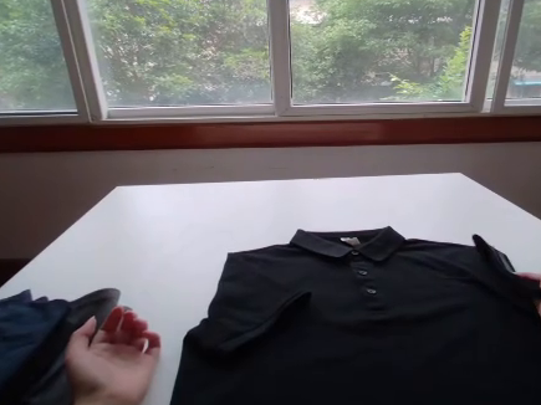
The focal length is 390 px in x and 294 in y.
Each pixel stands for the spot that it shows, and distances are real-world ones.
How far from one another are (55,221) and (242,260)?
1492 millimetres

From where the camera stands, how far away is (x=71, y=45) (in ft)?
4.123

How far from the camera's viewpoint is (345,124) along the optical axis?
1465 mm

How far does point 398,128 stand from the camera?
1.488 metres

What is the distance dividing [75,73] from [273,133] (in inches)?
29.81

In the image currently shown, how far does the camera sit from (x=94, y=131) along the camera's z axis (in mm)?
1480

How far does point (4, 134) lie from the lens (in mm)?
1517

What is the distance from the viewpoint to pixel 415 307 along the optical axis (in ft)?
1.700

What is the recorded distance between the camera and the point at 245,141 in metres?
1.508

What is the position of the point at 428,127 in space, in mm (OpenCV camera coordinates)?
(632, -397, 1481)

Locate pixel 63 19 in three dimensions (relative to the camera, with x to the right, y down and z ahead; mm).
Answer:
(-698, -818, 1204)

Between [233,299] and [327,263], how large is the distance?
161 mm

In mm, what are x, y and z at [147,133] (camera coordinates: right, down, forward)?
(-475, -358, 1477)

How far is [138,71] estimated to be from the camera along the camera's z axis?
6762 millimetres

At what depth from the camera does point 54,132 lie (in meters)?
1.473
